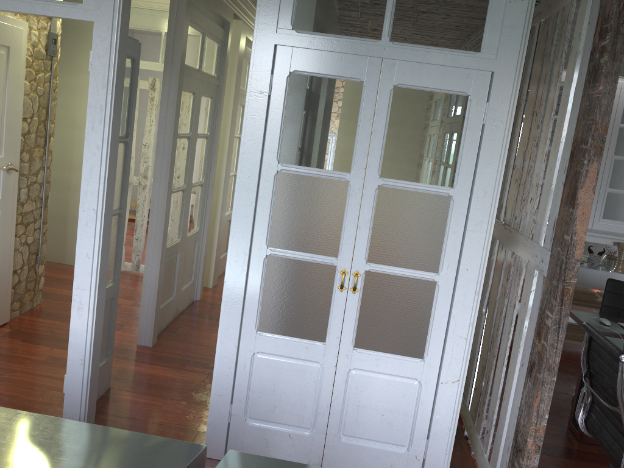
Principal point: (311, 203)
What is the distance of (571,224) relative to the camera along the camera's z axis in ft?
7.56

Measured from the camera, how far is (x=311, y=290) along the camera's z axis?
275cm

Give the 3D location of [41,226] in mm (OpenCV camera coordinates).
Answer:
(-2250, 188, 4492)

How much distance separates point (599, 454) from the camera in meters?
3.47

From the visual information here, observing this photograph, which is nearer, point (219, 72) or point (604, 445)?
point (604, 445)

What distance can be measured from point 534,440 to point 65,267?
4943mm

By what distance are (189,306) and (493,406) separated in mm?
3016

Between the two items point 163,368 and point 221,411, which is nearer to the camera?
point 221,411

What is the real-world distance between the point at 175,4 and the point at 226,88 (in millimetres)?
1699

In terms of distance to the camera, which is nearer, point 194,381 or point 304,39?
point 304,39

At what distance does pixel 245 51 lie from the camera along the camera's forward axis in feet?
19.1

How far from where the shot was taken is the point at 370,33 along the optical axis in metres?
2.57

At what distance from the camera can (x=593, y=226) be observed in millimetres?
5408

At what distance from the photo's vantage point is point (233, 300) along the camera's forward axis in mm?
2767

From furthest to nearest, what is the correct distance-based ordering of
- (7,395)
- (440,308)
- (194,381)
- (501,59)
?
(194,381)
(7,395)
(440,308)
(501,59)

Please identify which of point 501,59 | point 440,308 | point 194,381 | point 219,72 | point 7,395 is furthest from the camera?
point 219,72

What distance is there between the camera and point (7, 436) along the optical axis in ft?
5.91

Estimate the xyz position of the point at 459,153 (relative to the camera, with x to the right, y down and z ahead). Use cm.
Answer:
(71, -24, 259)

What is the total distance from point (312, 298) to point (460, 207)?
87 centimetres

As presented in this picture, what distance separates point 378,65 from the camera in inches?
101

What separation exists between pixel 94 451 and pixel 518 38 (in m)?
2.40

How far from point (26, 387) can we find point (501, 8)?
344 cm

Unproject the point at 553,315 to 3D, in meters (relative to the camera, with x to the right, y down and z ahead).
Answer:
(1.05, 0.49, 2.35)
